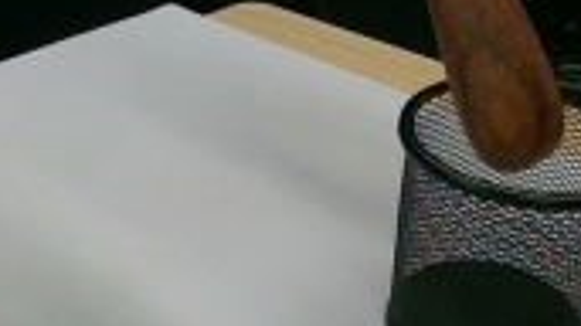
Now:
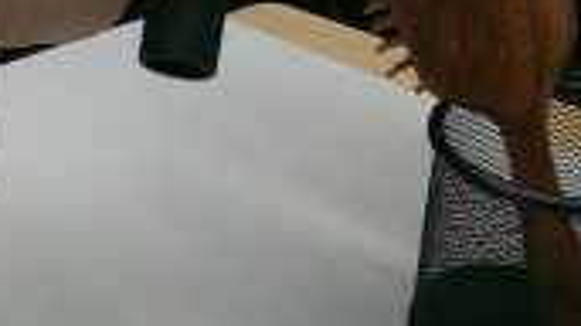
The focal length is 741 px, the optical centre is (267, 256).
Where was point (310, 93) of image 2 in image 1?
[291, 92]
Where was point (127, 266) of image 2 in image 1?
[105, 269]
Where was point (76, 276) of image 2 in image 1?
[54, 280]
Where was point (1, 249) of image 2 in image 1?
out of view
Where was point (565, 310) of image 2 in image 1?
[540, 306]
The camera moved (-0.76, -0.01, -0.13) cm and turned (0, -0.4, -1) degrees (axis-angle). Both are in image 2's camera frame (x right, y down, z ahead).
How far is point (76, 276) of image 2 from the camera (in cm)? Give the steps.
In image 1: (54, 280)
Lens distortion: small
Without the rotation = (54, 280) rotated by (0, 0.4, 1) degrees = (59, 276)
Disparity in x = 59 - 76 = -17 px
Pixels from centre = 59 - 267 = -208 px
Depth = (focal length × move right - pixels from centre × move ahead) / disparity = (741 × (-0.76) - (-208) × (-0.13)) / (-17) = (-563.16 - 27.04) / (-17) = -590.2 / (-17) = 34.7 cm
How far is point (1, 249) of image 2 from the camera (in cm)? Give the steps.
In image 1: out of view, so can't triangulate
Depth ≈ 36.4 cm
